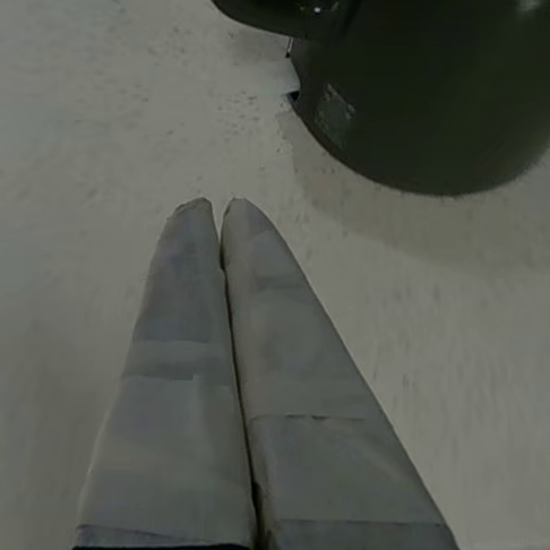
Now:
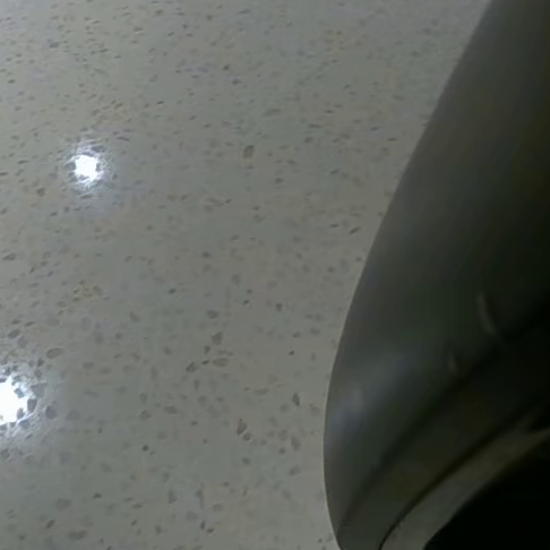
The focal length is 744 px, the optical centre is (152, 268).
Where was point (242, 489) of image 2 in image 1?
[163, 92]
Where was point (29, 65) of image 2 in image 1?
out of view
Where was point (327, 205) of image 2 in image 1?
out of view
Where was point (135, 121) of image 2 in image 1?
out of view
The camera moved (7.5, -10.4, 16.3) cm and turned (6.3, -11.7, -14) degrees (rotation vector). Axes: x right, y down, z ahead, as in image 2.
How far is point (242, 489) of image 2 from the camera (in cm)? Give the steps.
Same point in image 1: (163, 92)
Lens distortion: small
Without the rotation = (163, 92) rotated by (-6.3, 11.7, 14) degrees = (348, 199)
Parallax in y = 199 - 489 = -290 px
Pixels from centre = 199 - 268 = -69 px
Depth = (focal length · move down - pixels from centre · move ahead) / parallax = (744 · (-10.4) - (-69) · 16.3) / (-290) = (-7737.6 - (-1124.7)) / (-290) = -6612.9 / (-290) = 22.8 cm
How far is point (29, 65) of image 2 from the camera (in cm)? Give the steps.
Same point in image 1: out of view, so can't triangulate
Depth by eye ≈ 33.5 cm
